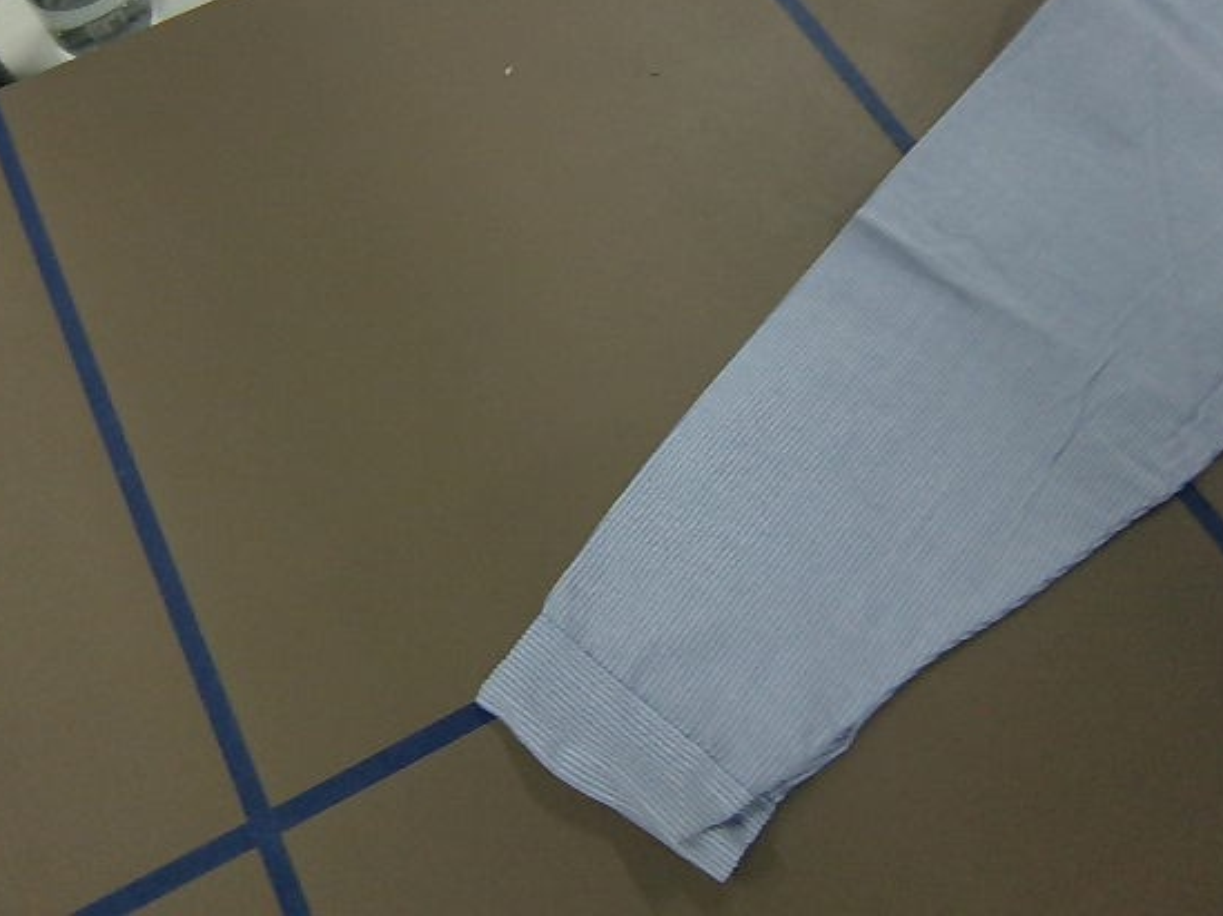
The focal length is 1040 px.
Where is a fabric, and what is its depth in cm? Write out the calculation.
Position in the image: (1008, 364)
Opposite edges: (831, 248), (1130, 518)
Span in the image = √((1130 − 831)² + (518 − 248)²) = 403 px
Physical span ≈ 16.0 cm
Depth = focal length × physical span ÷ span in the image = 1040 × 16.0 ÷ 403 = 41.3 cm
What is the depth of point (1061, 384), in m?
0.425
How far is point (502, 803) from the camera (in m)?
0.389
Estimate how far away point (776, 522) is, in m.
0.415
